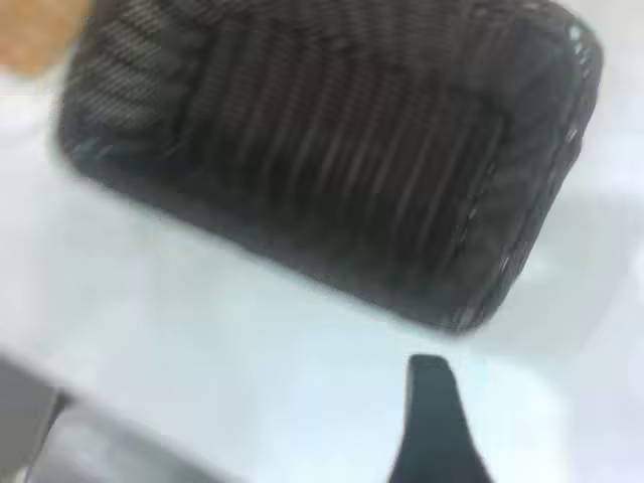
Operator: Judging from the image, how far is the spot at x=502, y=308 from the spot at x=564, y=73? Answer in millimetres.
Robot: 172 millimeters
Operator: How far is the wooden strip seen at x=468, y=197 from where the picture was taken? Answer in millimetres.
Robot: There isn't a wooden strip in this view.
Operator: In this picture, how far from the camera is the basket seen at x=523, y=242? Answer in millimetres.
Robot: 324 millimeters
